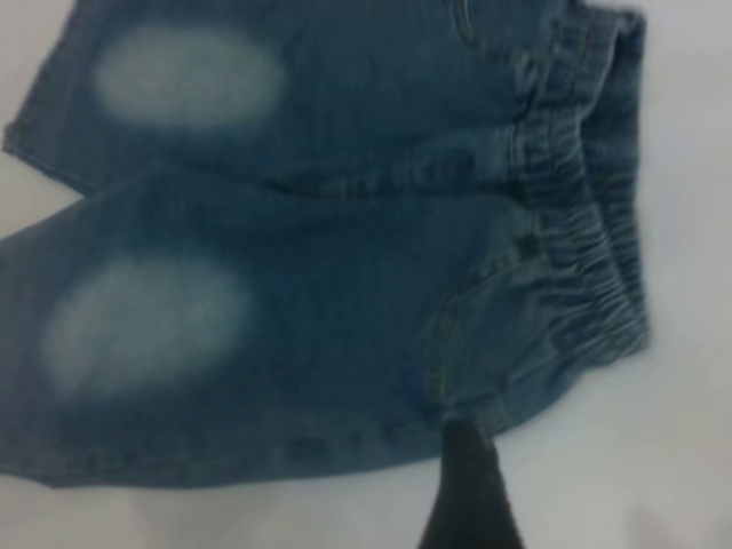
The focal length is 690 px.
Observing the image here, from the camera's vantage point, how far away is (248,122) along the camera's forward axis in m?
0.540

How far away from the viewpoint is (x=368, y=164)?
49.0 centimetres

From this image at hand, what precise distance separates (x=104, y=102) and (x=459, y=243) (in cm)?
34.6

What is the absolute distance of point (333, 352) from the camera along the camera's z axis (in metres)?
0.456

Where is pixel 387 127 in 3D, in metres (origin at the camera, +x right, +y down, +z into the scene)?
(0.019, -0.109, 0.495)

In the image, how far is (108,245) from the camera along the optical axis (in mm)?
541

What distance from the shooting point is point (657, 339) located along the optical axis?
391 millimetres

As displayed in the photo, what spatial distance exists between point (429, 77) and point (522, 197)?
0.390 ft

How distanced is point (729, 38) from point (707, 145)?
3.00 inches

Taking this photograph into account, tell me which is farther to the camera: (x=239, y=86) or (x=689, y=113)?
(x=239, y=86)

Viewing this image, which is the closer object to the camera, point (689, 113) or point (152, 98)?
point (689, 113)

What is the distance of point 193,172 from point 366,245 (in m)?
0.160

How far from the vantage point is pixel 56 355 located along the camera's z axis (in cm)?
52.7

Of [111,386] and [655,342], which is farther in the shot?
[111,386]

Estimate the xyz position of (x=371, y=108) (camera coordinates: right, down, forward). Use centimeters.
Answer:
(0.8, -12.5, 50.4)

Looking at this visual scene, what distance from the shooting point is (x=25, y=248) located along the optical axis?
0.574 meters

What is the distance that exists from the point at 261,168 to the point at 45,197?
0.205 metres

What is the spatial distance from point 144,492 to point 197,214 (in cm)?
20.1

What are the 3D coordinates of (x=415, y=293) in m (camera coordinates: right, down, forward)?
(0.036, 0.008, 0.446)

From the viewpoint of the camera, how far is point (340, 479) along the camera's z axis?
43.1cm

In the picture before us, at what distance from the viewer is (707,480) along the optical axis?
0.360 meters
